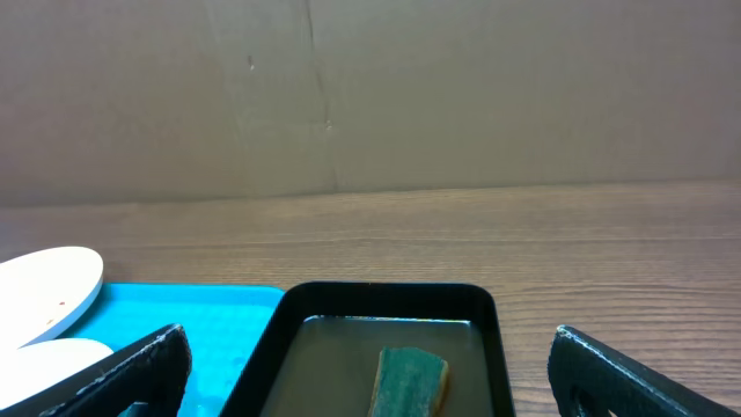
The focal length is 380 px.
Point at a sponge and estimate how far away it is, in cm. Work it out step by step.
Position in the image: (408, 380)
Edge pixels: (376, 381), (446, 384)
Size in pixels = √((446 − 376)² + (384 − 381)²) = 70 px
True size ≈ 4.9 cm
Depth = focal length × true size / size in pixels = 380 × 4.9 / 70 = 26.6 cm
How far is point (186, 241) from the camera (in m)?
0.550
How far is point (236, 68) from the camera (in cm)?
58.0
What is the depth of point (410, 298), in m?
0.345
